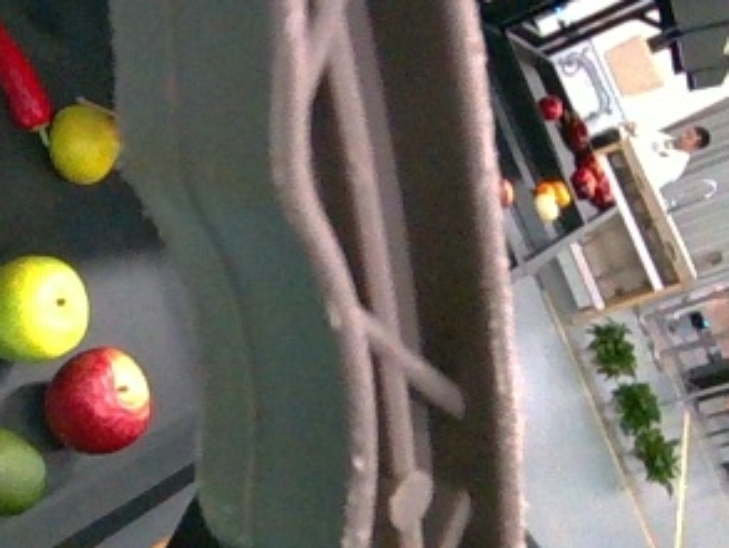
[request] Determine whether the point at x=38, y=402 is positioned at a distance of less than 1 metre from the camera. Answer yes or no.
[reply] yes
[request] Which of the point at x=93, y=379 or the point at x=362, y=372 is the shorter distance from the camera?
[reply] point at x=362, y=372
[request] What's the depth of the point at x=190, y=516 in this frame in metres?
[reply] 0.079
[request] What is the true 3D distance from the point at x=362, y=372 to the point at x=190, y=516 in metres?
[reply] 0.024
